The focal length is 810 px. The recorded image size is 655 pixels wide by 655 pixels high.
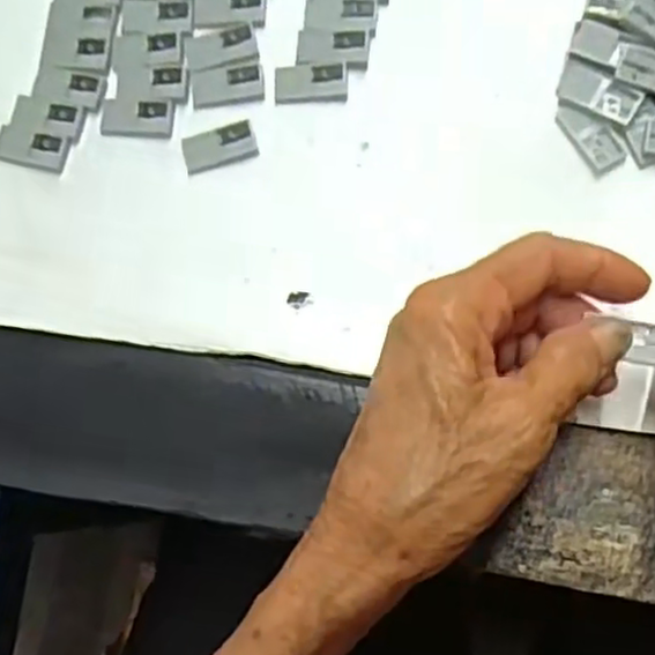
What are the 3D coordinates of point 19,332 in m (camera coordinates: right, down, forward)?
(-0.112, 0.002, 0.300)

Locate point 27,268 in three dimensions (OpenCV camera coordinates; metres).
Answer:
(-0.111, -0.021, 0.310)

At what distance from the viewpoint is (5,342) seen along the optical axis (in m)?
0.298

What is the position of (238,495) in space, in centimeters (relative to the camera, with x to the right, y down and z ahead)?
(-3.1, 5.9, 28.0)

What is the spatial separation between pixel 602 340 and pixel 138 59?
0.209 meters

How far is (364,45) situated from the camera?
0.321m

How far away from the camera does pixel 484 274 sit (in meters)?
0.227

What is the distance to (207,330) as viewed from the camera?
293 millimetres

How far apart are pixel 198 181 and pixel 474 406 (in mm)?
157

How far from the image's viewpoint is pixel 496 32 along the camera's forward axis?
316mm

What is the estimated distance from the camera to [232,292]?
11.89 inches

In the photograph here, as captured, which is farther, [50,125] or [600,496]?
[50,125]

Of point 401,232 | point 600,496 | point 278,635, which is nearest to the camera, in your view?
point 278,635

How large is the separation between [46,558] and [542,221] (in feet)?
2.659

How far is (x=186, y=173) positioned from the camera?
31.8 centimetres

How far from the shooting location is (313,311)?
30.0 cm

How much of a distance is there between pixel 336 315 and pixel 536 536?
4.20 inches

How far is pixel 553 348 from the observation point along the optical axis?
9.04 inches

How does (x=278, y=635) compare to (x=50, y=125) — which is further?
(x=50, y=125)

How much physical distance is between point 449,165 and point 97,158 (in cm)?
13.4

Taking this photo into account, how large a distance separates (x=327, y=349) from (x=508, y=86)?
0.122 m

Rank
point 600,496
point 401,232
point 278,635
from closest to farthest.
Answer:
1. point 278,635
2. point 600,496
3. point 401,232

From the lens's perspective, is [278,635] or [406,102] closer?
[278,635]
